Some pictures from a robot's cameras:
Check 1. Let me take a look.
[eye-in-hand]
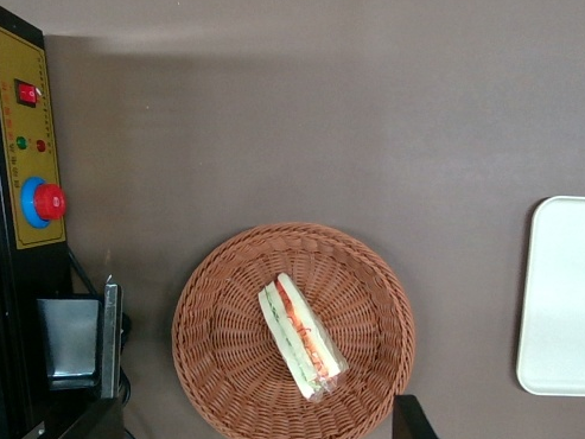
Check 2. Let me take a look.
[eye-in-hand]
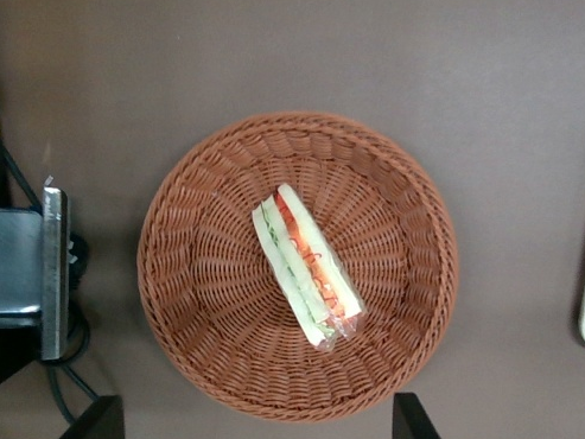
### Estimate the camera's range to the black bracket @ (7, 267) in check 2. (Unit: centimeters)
42.7 centimetres

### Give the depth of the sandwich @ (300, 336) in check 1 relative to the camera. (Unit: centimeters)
50.4 centimetres

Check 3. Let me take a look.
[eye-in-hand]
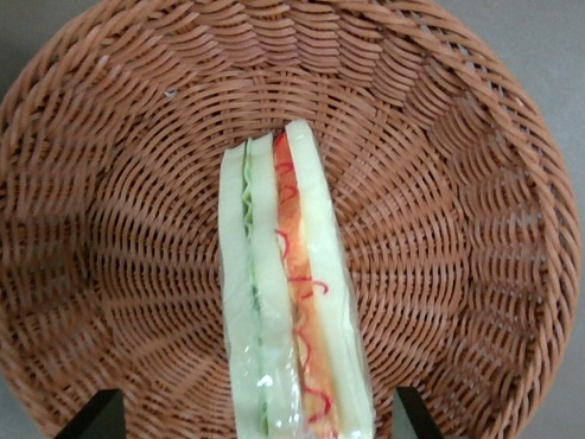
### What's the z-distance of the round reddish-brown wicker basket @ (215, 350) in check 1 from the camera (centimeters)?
59.4 centimetres

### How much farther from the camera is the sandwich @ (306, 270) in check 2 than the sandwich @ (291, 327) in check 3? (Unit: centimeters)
20.5 centimetres

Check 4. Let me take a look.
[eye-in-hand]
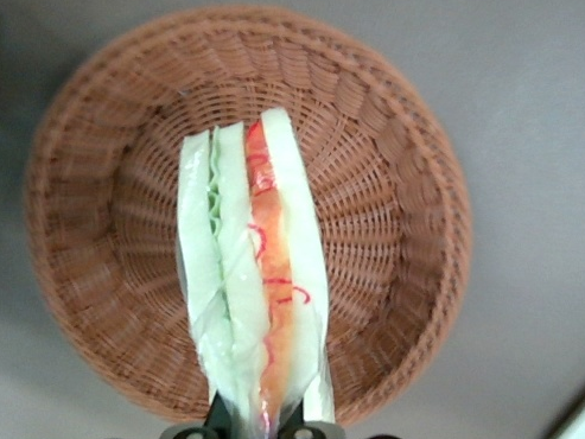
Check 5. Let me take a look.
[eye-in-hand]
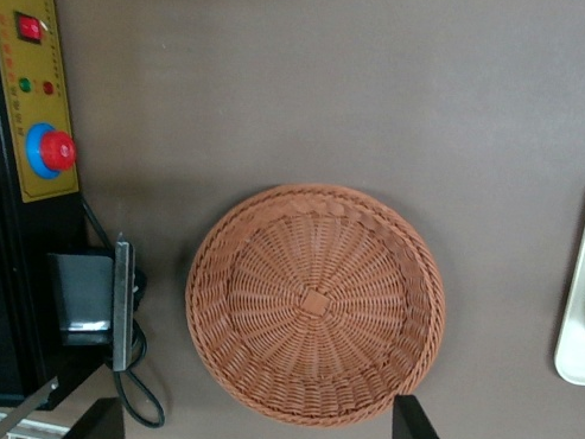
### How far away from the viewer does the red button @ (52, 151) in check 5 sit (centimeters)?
49.1 centimetres

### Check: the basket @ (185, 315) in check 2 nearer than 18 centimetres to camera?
No

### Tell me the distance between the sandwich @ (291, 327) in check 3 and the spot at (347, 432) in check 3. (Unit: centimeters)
4.1 centimetres

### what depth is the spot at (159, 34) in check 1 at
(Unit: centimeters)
58.7 centimetres

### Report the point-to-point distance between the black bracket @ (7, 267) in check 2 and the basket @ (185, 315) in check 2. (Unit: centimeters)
16.3 centimetres

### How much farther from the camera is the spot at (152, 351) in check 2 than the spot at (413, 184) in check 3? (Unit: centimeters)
25.5 centimetres

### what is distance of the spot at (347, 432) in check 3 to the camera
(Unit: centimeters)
15.3 centimetres

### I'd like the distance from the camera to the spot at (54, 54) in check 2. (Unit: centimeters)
46.0 centimetres

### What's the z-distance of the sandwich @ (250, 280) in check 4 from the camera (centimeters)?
13.7 centimetres

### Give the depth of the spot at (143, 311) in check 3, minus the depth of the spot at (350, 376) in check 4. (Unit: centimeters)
-5.6 centimetres

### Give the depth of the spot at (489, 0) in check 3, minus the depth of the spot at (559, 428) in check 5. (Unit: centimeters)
-31.7 centimetres

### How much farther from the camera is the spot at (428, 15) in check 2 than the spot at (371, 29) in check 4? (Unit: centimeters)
12.4 centimetres

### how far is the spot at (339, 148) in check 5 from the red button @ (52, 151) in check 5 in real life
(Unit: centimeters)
30.2 centimetres

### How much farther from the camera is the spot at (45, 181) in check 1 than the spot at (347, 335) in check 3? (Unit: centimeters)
38.3 centimetres

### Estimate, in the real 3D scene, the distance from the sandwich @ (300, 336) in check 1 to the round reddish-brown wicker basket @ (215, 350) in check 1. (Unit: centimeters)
14.7 centimetres

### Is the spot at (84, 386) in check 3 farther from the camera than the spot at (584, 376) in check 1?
No

